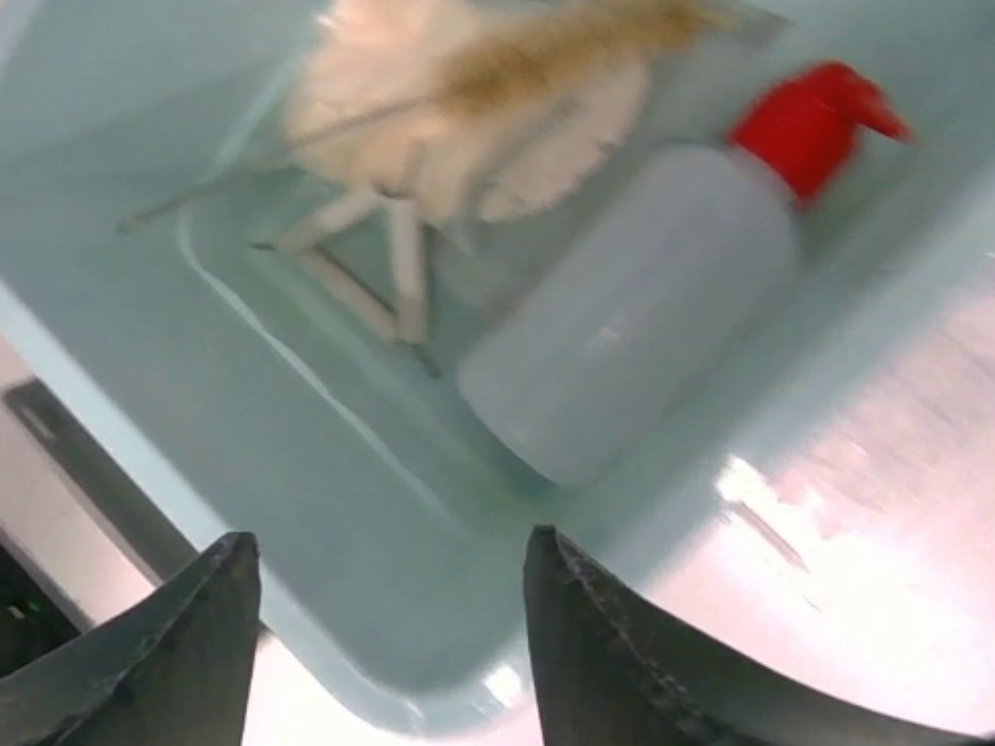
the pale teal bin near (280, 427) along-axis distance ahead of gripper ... 10 centimeters.
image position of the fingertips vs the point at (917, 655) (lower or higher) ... Higher.
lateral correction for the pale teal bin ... Left.
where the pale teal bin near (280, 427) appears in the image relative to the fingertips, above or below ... Above.
